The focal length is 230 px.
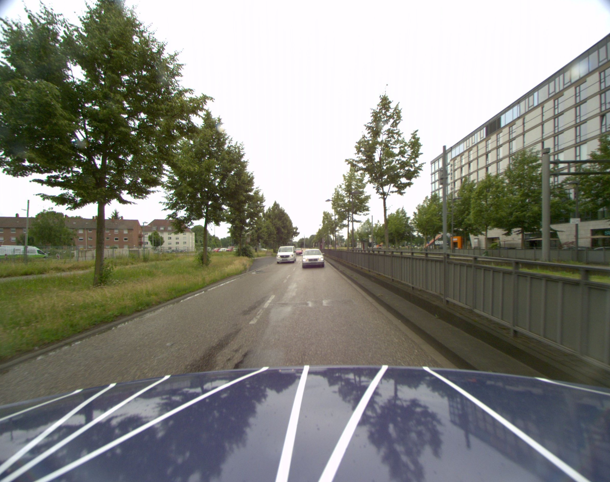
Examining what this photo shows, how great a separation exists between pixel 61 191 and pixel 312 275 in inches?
475

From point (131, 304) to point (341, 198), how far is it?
14.9 m

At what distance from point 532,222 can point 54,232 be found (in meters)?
98.7

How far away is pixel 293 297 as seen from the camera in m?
7.83

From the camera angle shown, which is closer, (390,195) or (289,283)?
(390,195)

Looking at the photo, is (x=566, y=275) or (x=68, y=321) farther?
(x=566, y=275)

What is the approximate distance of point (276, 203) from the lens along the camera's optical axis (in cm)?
5946

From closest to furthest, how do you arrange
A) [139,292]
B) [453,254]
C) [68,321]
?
[68,321], [139,292], [453,254]

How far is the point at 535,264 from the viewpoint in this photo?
13.6 metres

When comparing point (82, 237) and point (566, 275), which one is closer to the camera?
point (566, 275)

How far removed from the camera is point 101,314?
5.45 meters

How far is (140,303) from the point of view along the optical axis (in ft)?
22.3

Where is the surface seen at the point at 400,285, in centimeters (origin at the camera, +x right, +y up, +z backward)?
(265, -123, -635)

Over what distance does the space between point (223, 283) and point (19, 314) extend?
715cm

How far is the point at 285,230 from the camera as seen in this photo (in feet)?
193

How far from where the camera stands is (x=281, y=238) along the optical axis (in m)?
63.6

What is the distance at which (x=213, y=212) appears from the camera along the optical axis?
58.7 ft

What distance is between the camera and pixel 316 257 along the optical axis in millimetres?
19134

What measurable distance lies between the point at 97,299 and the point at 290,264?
17883 millimetres

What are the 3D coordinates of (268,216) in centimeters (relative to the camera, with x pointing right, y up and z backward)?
(-895, 575, -5660)

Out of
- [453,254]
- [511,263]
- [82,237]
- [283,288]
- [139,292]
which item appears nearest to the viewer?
[139,292]

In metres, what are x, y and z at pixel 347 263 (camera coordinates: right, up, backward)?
(2.91, -1.56, -15.90)

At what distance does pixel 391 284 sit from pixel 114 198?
11.0 metres
